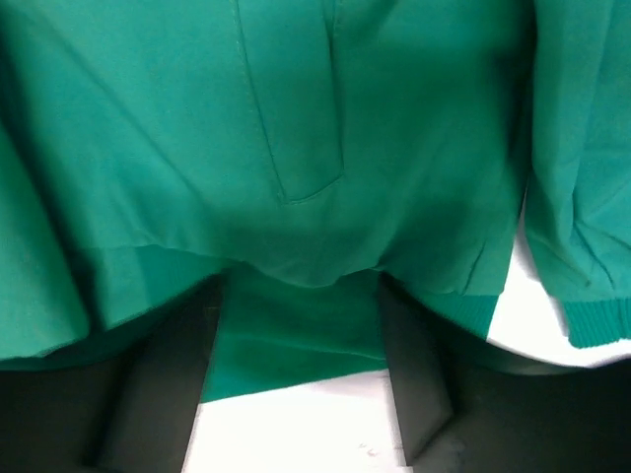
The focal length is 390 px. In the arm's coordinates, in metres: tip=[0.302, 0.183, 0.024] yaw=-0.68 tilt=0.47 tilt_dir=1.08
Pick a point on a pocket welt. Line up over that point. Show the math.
Pocket welt: at (297, 127)
Where the gripper would land: (301, 279)
Offset right in the picture ≈ -0.001 m
Offset up in the picture ≈ 0.058 m
Picture right, in the arm's axes = (cos(yaw), sin(yaw)) = (cos(-0.68), sin(-0.68)) = (0.778, -0.629)
Picture up, in the arm's axes = (-sin(yaw), cos(yaw)) = (0.629, 0.778)
Move = offset right * picture right + offset up * picture up = -0.001 * (0.778, -0.629) + 0.058 * (0.629, 0.778) = (0.036, 0.046) m
New position = tip + move = (0.302, 0.183) + (0.036, 0.046) = (0.338, 0.229) m
Distance to move = sqrt(0.036^2 + 0.046^2) = 0.058 m
Lined up before moving (within 0.02 m)? 0.058 >= 0.02, so no
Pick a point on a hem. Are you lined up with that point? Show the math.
Hem: at (297, 340)
Where the gripper would land: (301, 279)
Offset right in the picture ≈ -0.002 m
Offset up in the picture ≈ -0.028 m
Picture right, in the arm's axes = (cos(yaw), sin(yaw)) = (cos(-0.68), sin(-0.68)) = (0.778, -0.629)
Picture up, in the arm's axes = (-sin(yaw), cos(yaw)) = (0.629, 0.778)
Move = offset right * picture right + offset up * picture up = -0.002 * (0.778, -0.629) + (-0.028) * (0.629, 0.778) = (-0.019, -0.021) m
New position = tip + move = (0.302, 0.183) + (-0.019, -0.021) = (0.283, 0.162) m
Distance to move = sqrt((-0.019)^2 + (-0.021)^2) = 0.028 m
Lined up (within 0.02 m)? 0.028 >= 0.02, so no
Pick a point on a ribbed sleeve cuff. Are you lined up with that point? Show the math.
Ribbed sleeve cuff: at (596, 331)
Where the gripper would land: (301, 279)
Offset right in the picture ≈ 0.119 m
Offset up in the picture ≈ -0.018 m
Picture right, in the arm's axes = (cos(yaw), sin(yaw)) = (cos(-0.68), sin(-0.68)) = (0.778, -0.629)
Picture up, in the arm's axes = (-sin(yaw), cos(yaw)) = (0.629, 0.778)
Move = offset right * picture right + offset up * picture up = 0.119 * (0.778, -0.629) + (-0.018) * (0.629, 0.778) = (0.081, -0.089) m
New position = tip + move = (0.302, 0.183) + (0.081, -0.089) = (0.383, 0.094) m
Distance to move = sqrt(0.081^2 + (-0.089)^2) = 0.120 m
Lined up (within 0.02 m)? 0.120 >= 0.02, so no
